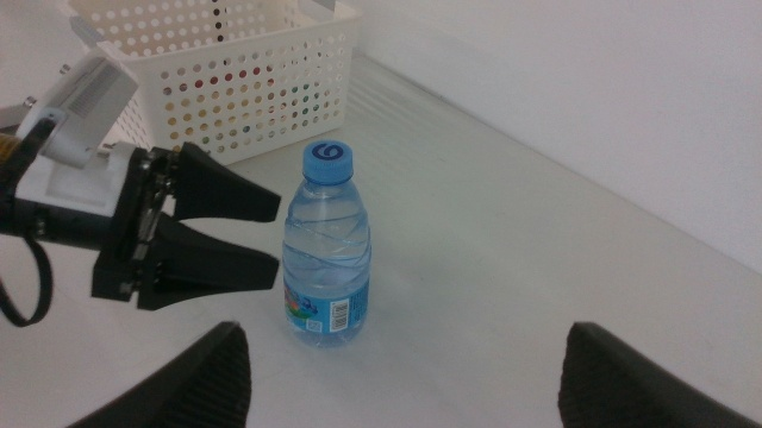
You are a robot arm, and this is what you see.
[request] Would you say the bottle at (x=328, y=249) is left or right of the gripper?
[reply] Left
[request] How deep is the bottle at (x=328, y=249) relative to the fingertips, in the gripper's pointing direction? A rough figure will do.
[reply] 22 cm
